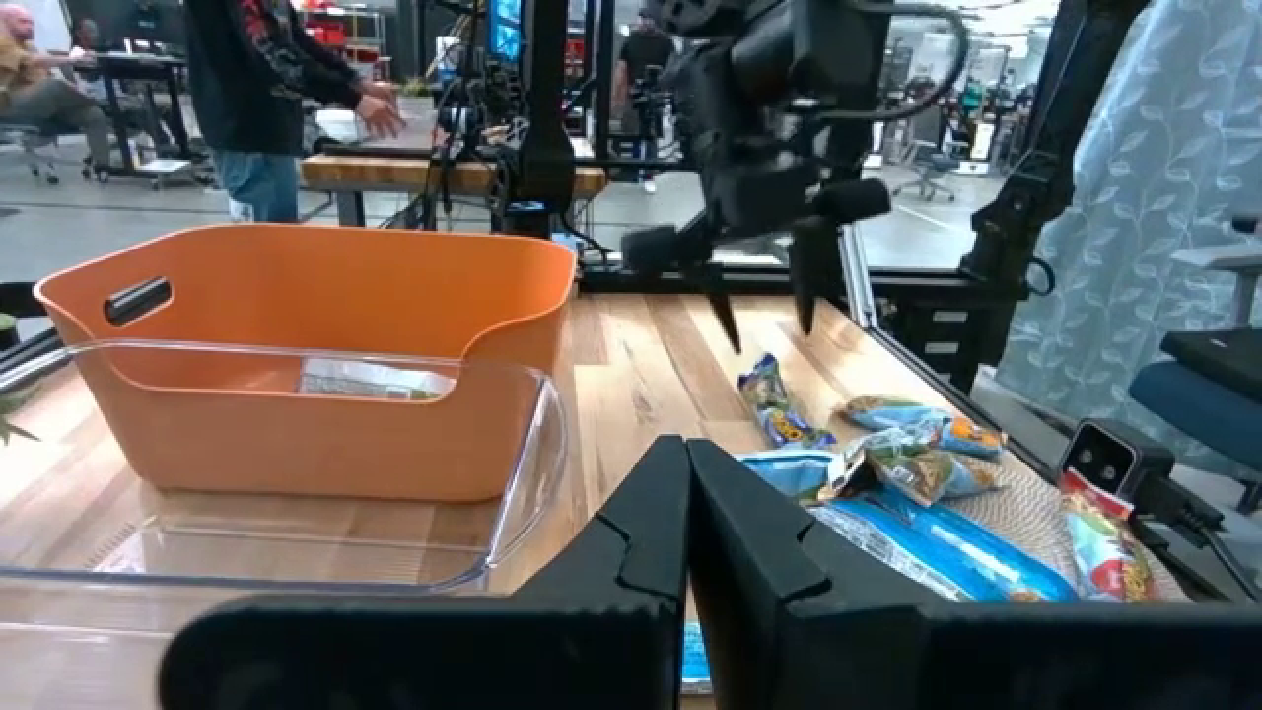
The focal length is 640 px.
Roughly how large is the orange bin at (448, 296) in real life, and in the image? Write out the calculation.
Real size ~ 24.0 cm
Opposite edges: (88, 350), (549, 372)
Apparent size = sqrt((549 - 88)**2 + (372 - 350)**2) = 462 px
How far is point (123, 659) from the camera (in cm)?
27.1
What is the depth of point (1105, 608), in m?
0.035
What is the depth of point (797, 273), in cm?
46.4
